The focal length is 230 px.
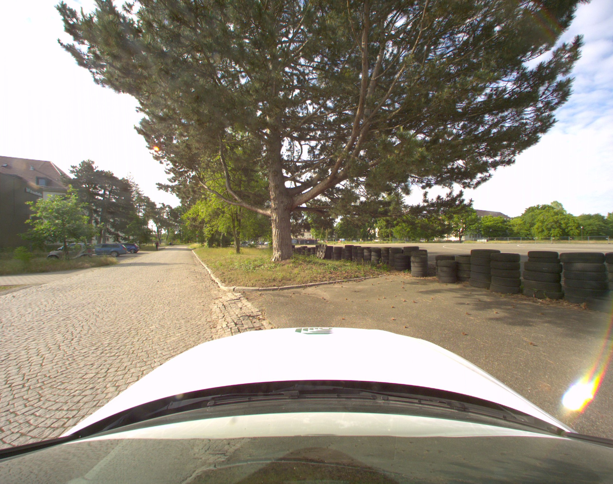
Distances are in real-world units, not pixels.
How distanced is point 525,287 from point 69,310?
11.3 m

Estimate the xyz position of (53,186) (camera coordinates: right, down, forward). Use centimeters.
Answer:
(-5219, -1077, 4646)

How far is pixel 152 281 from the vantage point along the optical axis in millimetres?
9146

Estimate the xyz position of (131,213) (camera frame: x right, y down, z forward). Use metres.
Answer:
(-33.97, -5.15, 43.47)

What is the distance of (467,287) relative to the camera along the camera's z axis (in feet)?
23.1

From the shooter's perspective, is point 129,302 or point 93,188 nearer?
point 129,302

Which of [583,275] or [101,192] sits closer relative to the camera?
[583,275]

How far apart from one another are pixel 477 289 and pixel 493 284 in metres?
0.43

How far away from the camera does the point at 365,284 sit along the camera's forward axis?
25.2 ft

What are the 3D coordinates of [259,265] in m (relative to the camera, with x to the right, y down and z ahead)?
(-2.36, 1.12, 10.56)

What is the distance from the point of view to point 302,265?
10.1 meters

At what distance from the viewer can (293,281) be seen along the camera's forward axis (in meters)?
7.82

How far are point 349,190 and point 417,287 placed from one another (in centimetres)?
363

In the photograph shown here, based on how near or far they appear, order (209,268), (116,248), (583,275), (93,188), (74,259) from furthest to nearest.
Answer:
(93,188), (116,248), (74,259), (209,268), (583,275)

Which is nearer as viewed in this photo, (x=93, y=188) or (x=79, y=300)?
(x=79, y=300)

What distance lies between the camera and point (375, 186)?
475 centimetres

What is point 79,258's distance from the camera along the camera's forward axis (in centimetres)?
1668

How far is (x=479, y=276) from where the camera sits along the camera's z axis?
707cm

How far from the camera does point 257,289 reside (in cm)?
697

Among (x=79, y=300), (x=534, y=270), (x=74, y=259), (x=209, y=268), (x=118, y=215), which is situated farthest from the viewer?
(x=118, y=215)

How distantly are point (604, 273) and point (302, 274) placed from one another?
7602mm

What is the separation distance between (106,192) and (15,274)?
5127 centimetres

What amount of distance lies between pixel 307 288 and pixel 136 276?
332 inches
